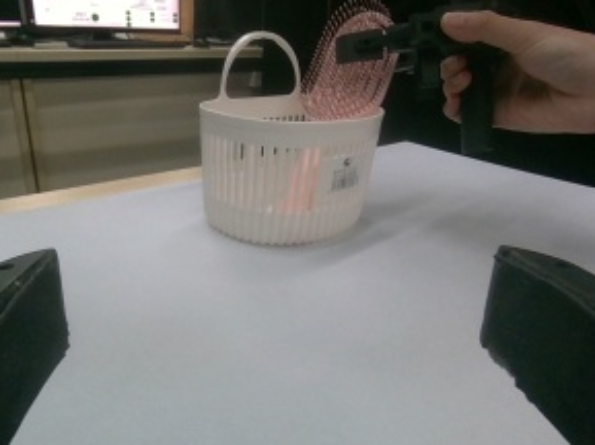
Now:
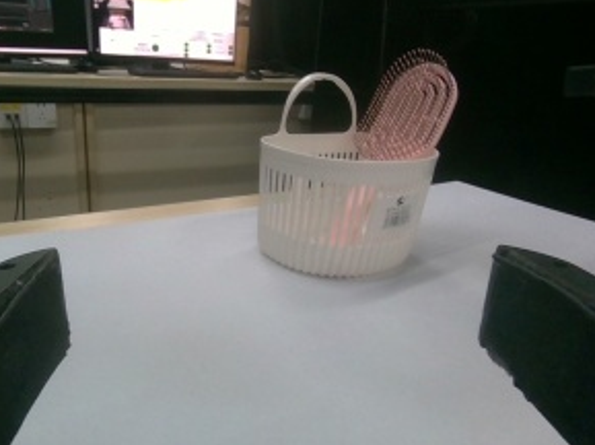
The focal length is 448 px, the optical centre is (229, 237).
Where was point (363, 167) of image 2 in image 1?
[307, 129]
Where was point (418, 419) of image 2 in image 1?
[372, 385]
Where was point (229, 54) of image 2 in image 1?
[174, 22]
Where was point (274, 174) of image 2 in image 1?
[217, 141]
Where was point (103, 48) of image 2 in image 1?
[38, 19]
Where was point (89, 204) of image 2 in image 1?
[36, 186]
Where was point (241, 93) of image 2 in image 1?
[189, 62]
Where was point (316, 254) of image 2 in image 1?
[264, 223]
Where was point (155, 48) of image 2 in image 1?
[95, 17]
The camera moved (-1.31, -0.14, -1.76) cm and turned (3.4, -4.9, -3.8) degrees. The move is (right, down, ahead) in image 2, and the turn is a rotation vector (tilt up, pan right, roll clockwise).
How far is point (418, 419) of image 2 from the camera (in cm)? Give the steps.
Match in image 1: (372, 385)
Lens distortion: small
With the camera's turn undone = (372, 385) rotated by (-3.4, 4.9, 3.8) degrees = (408, 431)
Parallax in y = 431 − 419 = 12 px
Pixels from centre = 431 − 237 = 194 px
Depth = (focal length × move down − pixels from centre × move ahead) / parallax = (448 × (-0.14) − 194 × (-1.76)) / 12 = (-62.72 − (-341.44)) / 12 = 278.72 / 12 = 23.2 cm
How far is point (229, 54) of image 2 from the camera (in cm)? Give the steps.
Match in image 1: (174, 22)
Lens distortion: small
With the camera's turn undone = (174, 22) rotated by (-3.4, 4.9, 3.8) degrees = (227, 53)
Parallax in x = 227 − 229 = -2 px, too small to triangulate
Depth by eye ≈ 192.0 cm
